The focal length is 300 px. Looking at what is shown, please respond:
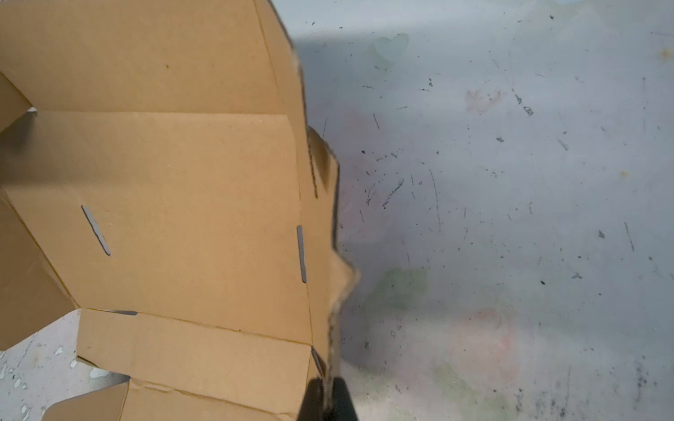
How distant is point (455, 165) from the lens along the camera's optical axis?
25.1cm

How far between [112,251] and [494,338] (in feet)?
0.845

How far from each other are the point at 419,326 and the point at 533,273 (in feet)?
0.276

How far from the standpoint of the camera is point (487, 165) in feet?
0.807

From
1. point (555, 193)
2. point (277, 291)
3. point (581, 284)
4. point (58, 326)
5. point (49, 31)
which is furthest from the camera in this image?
point (58, 326)

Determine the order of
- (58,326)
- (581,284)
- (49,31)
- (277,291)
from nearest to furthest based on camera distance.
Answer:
(49,31) < (277,291) < (581,284) < (58,326)

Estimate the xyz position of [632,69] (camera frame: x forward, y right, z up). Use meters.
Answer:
(0.250, 0.227, 0.102)

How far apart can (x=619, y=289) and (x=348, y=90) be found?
25.1 cm

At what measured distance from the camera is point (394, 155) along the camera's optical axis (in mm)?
266

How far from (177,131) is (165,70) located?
28 millimetres

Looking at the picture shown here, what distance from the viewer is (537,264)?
0.703 ft

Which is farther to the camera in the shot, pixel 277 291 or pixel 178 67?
pixel 277 291

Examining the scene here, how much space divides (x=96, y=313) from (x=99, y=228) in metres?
0.083

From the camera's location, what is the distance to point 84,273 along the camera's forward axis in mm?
204

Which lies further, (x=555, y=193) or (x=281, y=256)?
(x=555, y=193)

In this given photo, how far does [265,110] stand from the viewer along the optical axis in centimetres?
13.5

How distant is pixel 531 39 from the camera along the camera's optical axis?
0.913 ft

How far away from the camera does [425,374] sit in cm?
20.4

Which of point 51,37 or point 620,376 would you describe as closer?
point 51,37

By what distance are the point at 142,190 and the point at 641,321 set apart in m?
0.306

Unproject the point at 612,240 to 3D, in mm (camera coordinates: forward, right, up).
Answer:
(210, 183, -19)

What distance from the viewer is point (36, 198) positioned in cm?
17.8

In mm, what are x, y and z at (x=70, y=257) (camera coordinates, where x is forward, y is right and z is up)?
(198, -183, -30)
